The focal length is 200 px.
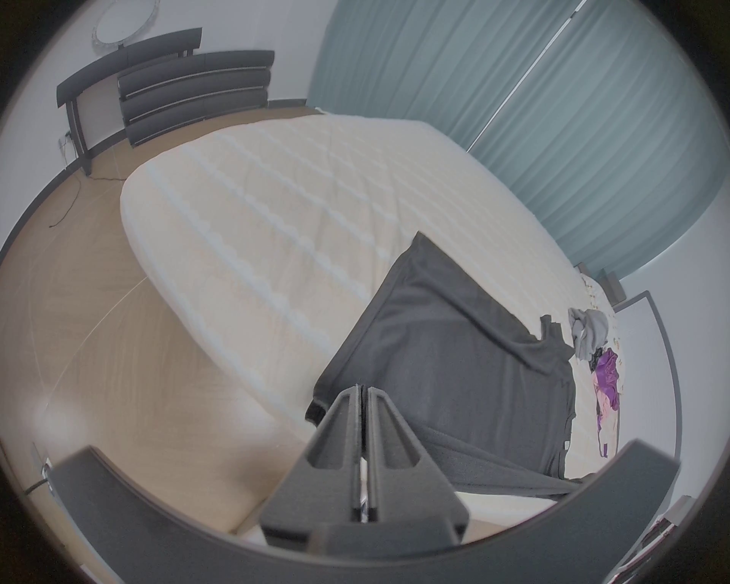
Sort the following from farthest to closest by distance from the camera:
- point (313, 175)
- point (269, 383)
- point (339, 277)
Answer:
point (313, 175) → point (339, 277) → point (269, 383)

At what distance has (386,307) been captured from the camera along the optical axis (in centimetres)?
23.6

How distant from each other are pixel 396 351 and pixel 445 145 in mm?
1078

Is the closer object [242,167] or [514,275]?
[242,167]

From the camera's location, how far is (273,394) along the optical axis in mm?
166

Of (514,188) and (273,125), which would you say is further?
(514,188)

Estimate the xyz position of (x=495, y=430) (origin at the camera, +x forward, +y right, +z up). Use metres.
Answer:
(0.210, 0.185, -0.196)

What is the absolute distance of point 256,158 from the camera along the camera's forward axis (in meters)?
0.28

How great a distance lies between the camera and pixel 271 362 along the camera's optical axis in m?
0.17

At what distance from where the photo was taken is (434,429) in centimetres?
18.5

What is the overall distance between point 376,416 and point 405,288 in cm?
20.3

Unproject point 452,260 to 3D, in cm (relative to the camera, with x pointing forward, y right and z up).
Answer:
(32.0, 15.0, 5.4)

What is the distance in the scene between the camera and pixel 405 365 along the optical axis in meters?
0.21

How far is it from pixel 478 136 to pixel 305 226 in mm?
1571

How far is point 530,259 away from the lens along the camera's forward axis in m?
0.53

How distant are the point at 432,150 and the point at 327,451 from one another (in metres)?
0.89

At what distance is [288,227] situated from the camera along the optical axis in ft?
0.79

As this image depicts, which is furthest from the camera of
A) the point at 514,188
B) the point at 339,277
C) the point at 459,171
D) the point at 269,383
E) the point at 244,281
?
the point at 514,188

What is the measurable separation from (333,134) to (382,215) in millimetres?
309

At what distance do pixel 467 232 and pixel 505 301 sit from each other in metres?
0.17

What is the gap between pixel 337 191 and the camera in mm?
311

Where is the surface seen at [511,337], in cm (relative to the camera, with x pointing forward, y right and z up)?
(30.0, 26.4, -8.2)

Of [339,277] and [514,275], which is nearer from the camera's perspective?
[339,277]
